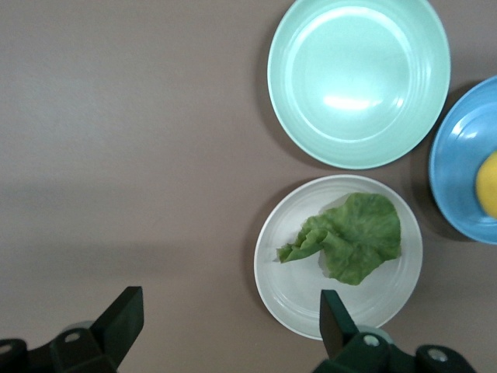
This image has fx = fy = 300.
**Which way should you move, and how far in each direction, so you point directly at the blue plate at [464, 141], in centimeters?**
right 26.5, up 10.2

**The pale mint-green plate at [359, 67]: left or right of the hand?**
right

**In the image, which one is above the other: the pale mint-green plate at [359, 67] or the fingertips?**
The pale mint-green plate at [359, 67].

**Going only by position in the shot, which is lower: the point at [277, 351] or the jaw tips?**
The point at [277, 351].

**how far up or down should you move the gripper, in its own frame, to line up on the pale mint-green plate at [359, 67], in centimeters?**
up 18.2

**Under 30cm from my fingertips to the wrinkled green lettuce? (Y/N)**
Y.

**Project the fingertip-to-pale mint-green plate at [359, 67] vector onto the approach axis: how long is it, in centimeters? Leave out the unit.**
18.6

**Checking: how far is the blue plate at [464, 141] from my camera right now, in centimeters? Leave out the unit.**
35.6

